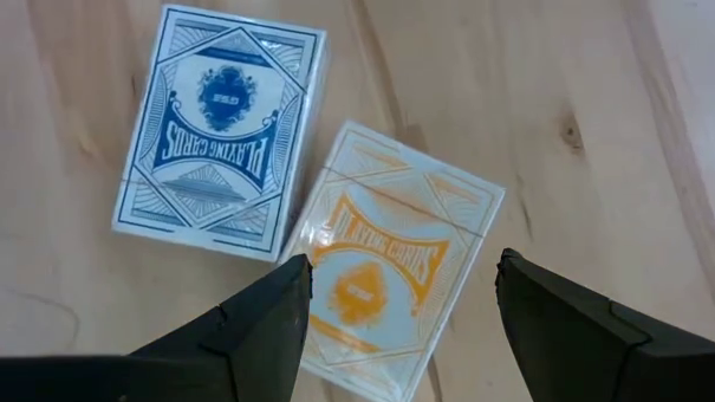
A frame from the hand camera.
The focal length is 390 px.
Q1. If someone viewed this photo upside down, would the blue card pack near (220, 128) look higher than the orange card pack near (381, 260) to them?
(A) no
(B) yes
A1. A

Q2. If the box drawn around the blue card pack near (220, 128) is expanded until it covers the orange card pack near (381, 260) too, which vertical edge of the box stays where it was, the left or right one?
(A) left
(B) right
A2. A

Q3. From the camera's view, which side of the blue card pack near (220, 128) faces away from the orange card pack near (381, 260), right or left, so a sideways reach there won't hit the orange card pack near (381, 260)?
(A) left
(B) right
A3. A

